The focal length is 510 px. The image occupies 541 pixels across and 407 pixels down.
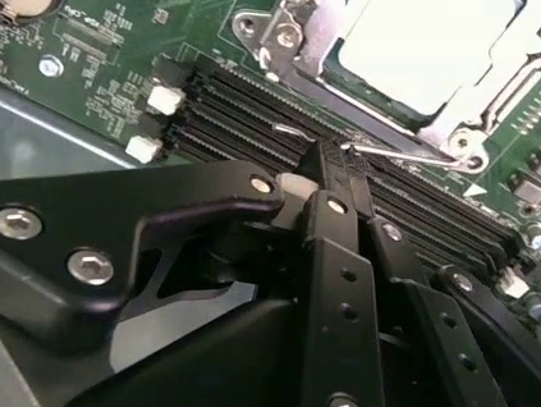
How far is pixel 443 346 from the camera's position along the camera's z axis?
0.083m

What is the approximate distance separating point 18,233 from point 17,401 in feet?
0.071

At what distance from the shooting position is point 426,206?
19.2cm

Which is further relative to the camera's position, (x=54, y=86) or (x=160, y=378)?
(x=54, y=86)

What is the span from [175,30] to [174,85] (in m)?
0.019

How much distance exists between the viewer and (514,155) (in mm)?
178

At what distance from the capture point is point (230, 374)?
0.229 ft

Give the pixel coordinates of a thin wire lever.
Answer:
[408,158]

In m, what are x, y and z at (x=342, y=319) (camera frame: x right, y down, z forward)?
(0.011, 0.018, 0.079)

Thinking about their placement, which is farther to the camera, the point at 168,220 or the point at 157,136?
the point at 157,136

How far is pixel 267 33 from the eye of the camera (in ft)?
0.523

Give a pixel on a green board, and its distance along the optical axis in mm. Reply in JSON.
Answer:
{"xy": [147, 36], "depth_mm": 168}

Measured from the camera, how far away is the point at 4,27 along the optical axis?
17.0 cm

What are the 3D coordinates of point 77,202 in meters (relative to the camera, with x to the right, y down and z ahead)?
(-0.030, 0.000, 0.081)

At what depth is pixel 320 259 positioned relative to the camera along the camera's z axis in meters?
0.092

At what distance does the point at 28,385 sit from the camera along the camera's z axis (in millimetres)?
64

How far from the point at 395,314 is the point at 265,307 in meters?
0.029

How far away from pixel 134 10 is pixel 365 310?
0.416ft
